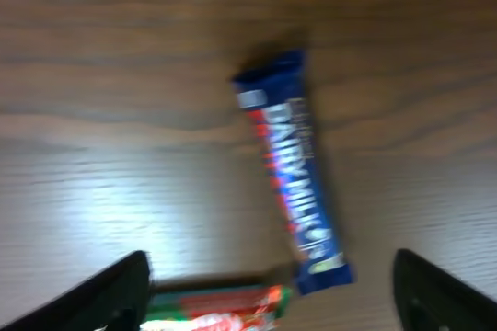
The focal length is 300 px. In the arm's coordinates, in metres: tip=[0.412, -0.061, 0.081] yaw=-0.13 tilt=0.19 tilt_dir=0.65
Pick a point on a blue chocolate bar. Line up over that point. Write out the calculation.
Blue chocolate bar: at (272, 101)
Where the gripper would land: (247, 177)
Gap right in the picture ≈ 0.012 m
Gap up in the picture ≈ 0.047 m
Picture right, in the arm's axes = (cos(yaw), sin(yaw)) = (cos(-0.13), sin(-0.13)) = (0.992, -0.130)
Picture up, in the arm's axes = (-sin(yaw), cos(yaw)) = (0.130, 0.992)
Move = gap right × picture right + gap up × picture up = 0.012 × (0.992, -0.130) + 0.047 × (0.130, 0.992) = (0.018, 0.045) m
New position = tip + move = (0.412, -0.061) + (0.018, 0.045) = (0.430, -0.016) m
Distance to move = √(0.018² + 0.045²) = 0.048 m
Lined up before the move (within 0.02 m)? 0.048 ≥ 0.02, so no
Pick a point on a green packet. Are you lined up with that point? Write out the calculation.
Green packet: at (244, 308)
Where the gripper would land: (247, 177)
Gap right in the picture ≈ -0.004 m
Gap up in the picture ≈ -0.087 m
Picture right, in the arm's axes = (cos(yaw), sin(yaw)) = (cos(-0.13), sin(-0.13)) = (0.992, -0.130)
Picture up, in the arm's axes = (-sin(yaw), cos(yaw)) = (0.130, 0.992)
Move = gap right × picture right + gap up × picture up = -0.004 × (0.992, -0.130) + (-0.087) × (0.130, 0.992) = (-0.015, -0.086) m
New position = tip + move = (0.412, -0.061) + (-0.015, -0.086) = (0.397, -0.147) m
Distance to move = √((-0.015)² + (-0.086)²) = 0.087 m
Lined up (within 0.02 m)? 0.087 ≥ 0.02, so no
